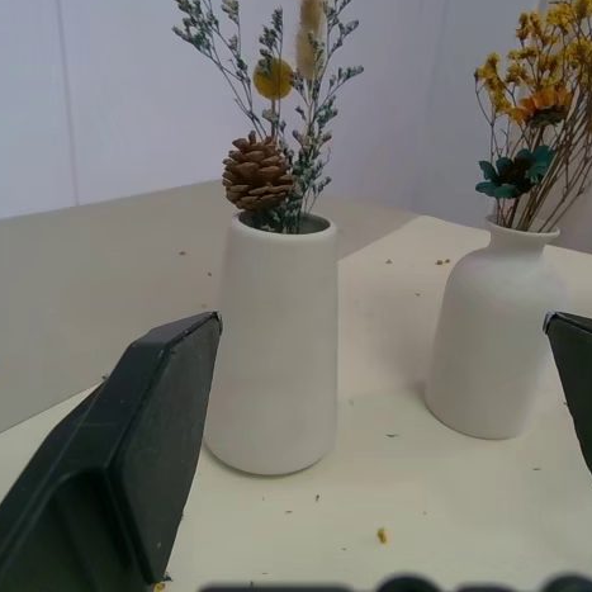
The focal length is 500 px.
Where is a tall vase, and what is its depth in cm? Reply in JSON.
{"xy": [273, 396], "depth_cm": 25.5}
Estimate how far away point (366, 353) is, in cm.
41.2
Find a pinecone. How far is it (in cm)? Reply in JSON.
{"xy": [259, 180], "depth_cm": 24.3}
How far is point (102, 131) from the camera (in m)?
0.693
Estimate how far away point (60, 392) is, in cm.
33.0
